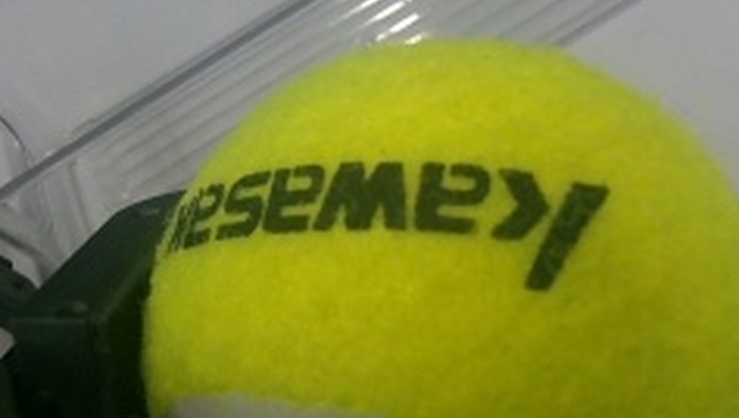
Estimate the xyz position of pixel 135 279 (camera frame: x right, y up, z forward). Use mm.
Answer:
(-27, -8, 80)

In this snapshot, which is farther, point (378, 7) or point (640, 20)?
point (378, 7)

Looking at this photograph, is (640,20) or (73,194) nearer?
(640,20)

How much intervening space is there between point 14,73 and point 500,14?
0.188 metres

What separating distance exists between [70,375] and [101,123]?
0.228m

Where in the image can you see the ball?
(456, 325)

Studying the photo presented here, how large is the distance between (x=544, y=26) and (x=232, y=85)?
122 mm

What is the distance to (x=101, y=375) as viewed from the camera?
2.82 inches

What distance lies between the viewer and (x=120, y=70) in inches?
11.74

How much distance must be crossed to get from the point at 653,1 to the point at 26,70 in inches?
9.42

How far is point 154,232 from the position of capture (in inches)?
3.58

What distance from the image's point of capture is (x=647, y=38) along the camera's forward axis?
0.233 m

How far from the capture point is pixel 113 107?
28.8 centimetres

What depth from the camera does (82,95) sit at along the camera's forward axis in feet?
0.974

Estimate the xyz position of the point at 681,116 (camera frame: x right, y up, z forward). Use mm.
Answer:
(99, 29, 214)

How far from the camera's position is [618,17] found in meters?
0.241

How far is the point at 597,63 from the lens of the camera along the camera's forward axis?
234 millimetres
